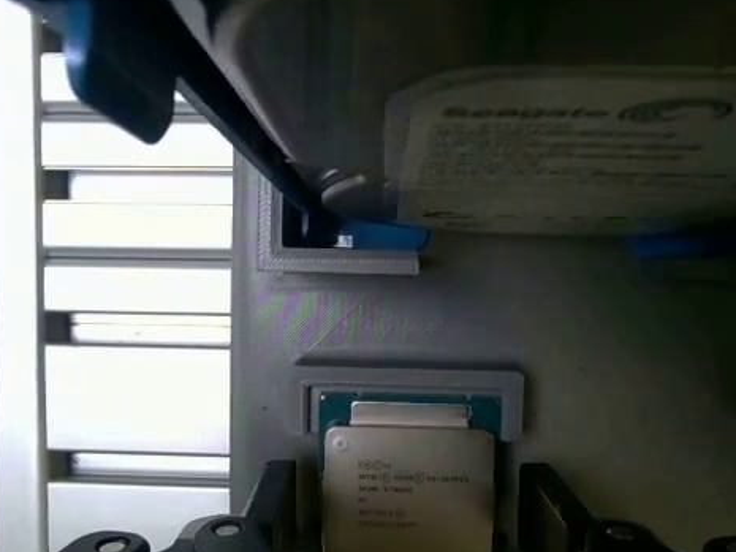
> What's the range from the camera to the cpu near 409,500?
14.6 centimetres
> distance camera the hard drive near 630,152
6.3 centimetres
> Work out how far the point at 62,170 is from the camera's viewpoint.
17.0 centimetres
